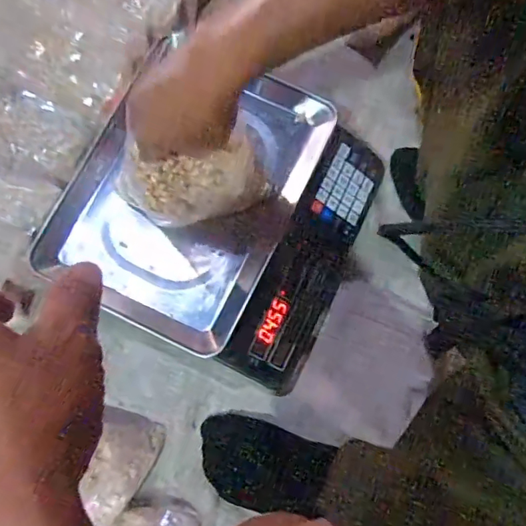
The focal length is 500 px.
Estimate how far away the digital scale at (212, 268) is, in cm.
59.9
